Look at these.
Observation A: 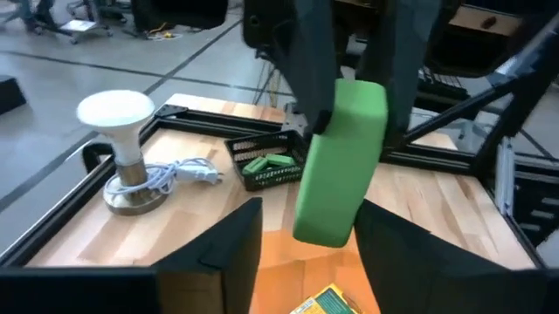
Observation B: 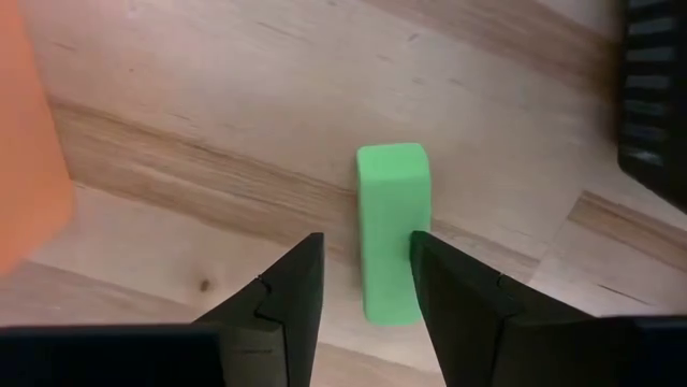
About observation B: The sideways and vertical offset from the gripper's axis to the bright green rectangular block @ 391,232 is 0.5 centimeters to the right and 0.6 centimeters up.
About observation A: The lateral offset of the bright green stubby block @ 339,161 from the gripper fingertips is 0.8 centimeters to the right.
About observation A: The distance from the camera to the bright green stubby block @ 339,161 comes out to 9.1 centimeters.
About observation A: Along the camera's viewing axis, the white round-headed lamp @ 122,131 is 37.3 centimeters out.
